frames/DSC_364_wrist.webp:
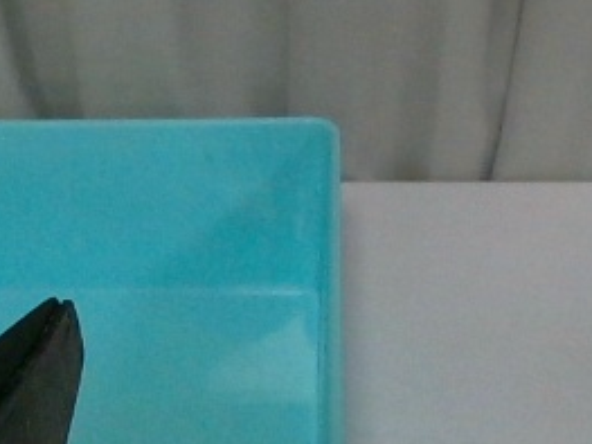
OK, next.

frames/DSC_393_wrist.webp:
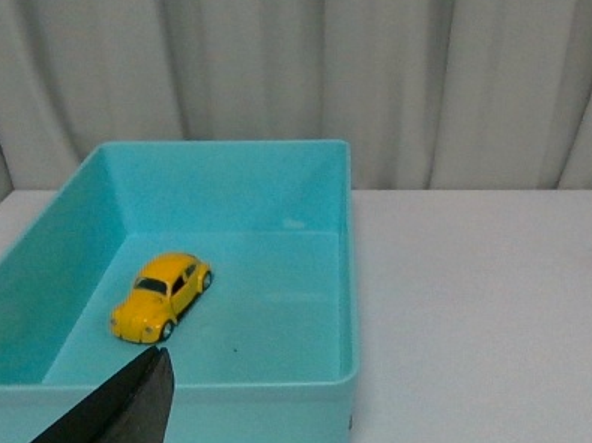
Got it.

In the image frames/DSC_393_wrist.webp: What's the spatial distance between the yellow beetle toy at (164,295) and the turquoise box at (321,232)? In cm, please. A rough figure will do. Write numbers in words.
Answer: twenty centimetres
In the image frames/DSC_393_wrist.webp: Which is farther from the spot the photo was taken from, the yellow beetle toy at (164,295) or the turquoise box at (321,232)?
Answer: the turquoise box
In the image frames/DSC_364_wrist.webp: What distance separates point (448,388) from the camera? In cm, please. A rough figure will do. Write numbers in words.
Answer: forty-four centimetres
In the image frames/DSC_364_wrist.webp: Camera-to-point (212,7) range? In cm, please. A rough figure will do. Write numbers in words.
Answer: forty-eight centimetres
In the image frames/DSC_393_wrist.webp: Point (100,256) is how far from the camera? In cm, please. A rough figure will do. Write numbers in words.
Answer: fifty-six centimetres
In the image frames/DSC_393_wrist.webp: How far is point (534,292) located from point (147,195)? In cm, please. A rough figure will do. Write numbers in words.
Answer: thirty-eight centimetres
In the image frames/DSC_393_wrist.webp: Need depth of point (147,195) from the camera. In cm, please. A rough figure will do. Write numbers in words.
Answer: sixty centimetres
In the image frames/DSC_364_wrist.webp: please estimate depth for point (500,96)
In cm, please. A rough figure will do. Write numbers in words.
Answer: fifty-three centimetres
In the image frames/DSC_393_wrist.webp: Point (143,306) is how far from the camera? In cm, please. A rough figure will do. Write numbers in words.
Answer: forty-seven centimetres
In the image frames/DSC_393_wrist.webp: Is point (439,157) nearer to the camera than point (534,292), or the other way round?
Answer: point (534,292)
